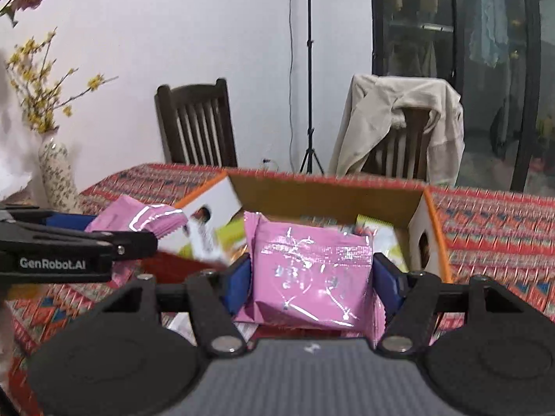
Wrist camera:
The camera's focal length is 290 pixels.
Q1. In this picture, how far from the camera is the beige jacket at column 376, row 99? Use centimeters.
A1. That's 118.6 cm.

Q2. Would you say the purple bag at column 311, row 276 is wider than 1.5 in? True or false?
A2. True

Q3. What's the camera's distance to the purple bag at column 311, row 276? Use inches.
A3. That's 4.9 in.

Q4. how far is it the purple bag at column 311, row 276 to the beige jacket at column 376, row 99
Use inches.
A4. Around 46.3 in.

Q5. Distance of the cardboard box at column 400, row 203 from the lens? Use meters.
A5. It's roughly 0.424 m from the lens.

